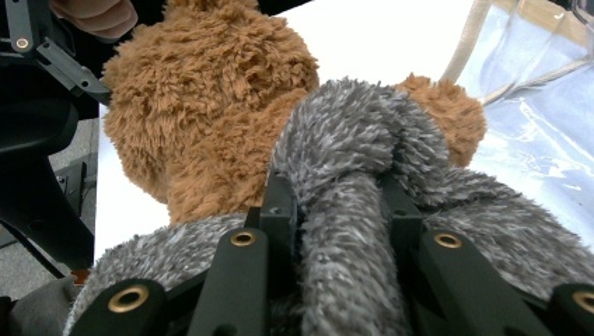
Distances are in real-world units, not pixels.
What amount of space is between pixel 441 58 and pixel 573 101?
126mm

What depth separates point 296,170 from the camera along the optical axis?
0.088 meters

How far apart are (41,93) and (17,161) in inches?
4.10

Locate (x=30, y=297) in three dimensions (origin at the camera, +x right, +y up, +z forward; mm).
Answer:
(-288, -140, 327)

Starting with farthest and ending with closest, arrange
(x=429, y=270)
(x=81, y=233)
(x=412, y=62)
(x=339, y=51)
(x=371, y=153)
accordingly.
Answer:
(x=81, y=233) → (x=339, y=51) → (x=412, y=62) → (x=371, y=153) → (x=429, y=270)

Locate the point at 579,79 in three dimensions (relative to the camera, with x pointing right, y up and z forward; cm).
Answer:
(26.7, 8.4, 28.6)

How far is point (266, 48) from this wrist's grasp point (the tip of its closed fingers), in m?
0.092

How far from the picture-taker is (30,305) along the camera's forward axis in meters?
0.317

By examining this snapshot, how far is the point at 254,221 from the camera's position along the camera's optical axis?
0.270 ft

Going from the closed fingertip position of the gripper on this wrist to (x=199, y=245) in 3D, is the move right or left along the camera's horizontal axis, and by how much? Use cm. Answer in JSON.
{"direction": "left", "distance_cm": 3.7}

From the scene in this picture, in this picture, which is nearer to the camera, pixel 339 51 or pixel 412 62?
pixel 412 62

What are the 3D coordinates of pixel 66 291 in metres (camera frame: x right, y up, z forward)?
(-0.248, -0.134, 0.325)

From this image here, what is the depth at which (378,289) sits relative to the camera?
0.203 feet

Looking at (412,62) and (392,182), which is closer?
(392,182)

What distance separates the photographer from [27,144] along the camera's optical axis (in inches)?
12.04

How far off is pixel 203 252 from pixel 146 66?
0.123m

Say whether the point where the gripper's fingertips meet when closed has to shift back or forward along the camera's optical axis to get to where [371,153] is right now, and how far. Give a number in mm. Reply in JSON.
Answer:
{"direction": "back", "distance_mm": 28}

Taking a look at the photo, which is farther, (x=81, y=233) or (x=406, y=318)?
(x=81, y=233)

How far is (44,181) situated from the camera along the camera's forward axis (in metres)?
0.377

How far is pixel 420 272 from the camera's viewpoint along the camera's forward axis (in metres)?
0.066

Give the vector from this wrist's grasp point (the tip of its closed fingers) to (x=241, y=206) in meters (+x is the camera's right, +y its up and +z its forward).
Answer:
(-0.033, -0.010, 0.020)

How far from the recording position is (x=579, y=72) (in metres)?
0.292

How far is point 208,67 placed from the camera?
160mm

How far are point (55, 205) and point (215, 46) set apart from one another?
0.387 meters

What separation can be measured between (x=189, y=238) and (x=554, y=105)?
1.074ft

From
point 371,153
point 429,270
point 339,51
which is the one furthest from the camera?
point 339,51

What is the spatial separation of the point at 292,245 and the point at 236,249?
1.5 cm
